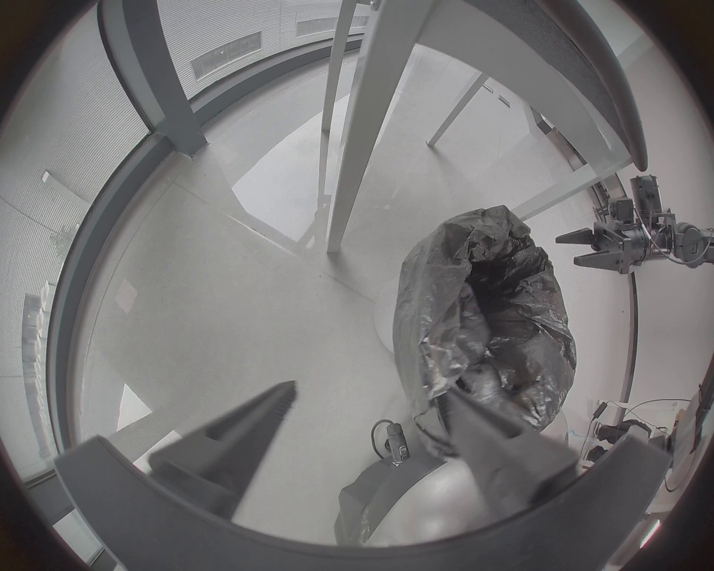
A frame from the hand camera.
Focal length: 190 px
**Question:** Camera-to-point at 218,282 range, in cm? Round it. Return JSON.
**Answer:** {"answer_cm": 33}

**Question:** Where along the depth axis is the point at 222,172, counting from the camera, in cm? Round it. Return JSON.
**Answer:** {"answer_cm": 37}

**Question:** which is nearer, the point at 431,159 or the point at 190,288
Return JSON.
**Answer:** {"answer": "point at 190,288"}

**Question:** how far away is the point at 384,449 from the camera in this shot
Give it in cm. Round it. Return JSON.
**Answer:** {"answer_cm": 34}

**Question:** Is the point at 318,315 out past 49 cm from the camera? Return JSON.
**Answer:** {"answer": false}

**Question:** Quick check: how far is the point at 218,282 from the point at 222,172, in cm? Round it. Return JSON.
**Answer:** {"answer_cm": 28}

